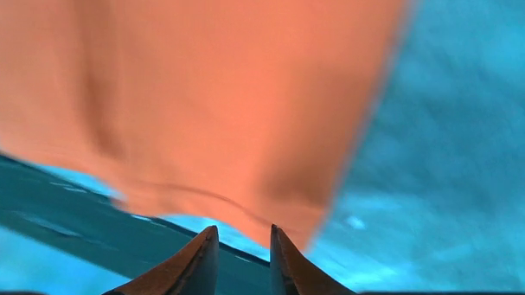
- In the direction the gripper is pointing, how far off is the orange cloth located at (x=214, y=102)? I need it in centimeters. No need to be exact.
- about 5 centimeters
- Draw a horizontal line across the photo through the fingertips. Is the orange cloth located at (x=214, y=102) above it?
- yes
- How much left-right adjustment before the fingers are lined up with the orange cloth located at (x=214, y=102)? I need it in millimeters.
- 13 millimeters to the left
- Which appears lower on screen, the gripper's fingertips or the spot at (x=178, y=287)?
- the spot at (x=178, y=287)
